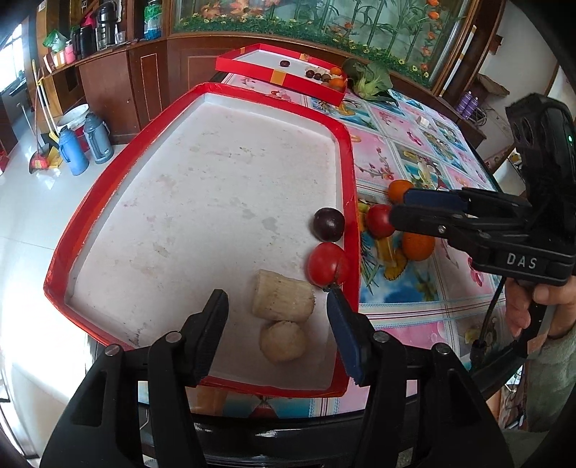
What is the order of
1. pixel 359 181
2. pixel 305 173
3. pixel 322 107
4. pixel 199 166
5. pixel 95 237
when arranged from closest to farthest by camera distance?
pixel 95 237 → pixel 199 166 → pixel 305 173 → pixel 359 181 → pixel 322 107

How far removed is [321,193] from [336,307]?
14.1 centimetres

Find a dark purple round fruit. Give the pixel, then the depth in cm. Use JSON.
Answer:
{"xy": [328, 223], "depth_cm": 17.3}

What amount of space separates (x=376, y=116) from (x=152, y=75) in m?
1.325

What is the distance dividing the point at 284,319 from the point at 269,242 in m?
0.064

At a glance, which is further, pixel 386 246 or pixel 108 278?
pixel 386 246

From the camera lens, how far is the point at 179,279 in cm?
13.7

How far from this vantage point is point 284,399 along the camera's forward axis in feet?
0.386

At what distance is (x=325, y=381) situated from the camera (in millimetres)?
123

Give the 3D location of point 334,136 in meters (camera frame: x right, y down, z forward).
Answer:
(0.076, -0.133, 0.269)

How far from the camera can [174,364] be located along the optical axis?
0.198ft

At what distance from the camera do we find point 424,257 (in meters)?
0.179

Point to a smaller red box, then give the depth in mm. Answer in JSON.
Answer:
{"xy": [277, 77], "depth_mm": 334}

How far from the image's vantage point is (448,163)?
1.178 feet

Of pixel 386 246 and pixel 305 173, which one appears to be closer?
pixel 386 246

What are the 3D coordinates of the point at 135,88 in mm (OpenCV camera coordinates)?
(-858, -895, 918)

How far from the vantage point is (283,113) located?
261 mm

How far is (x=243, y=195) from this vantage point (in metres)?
0.187

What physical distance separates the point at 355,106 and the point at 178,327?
0.473 metres
